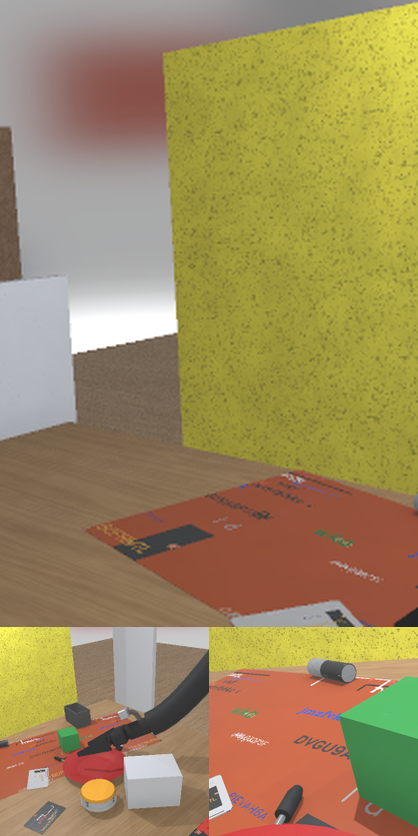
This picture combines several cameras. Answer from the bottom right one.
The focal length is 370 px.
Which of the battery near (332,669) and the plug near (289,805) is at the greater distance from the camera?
battery

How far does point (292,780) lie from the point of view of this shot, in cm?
25.4

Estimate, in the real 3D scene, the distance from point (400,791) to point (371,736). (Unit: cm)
3.1

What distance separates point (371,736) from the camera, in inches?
7.1

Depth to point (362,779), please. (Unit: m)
0.207

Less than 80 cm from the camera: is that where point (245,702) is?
yes

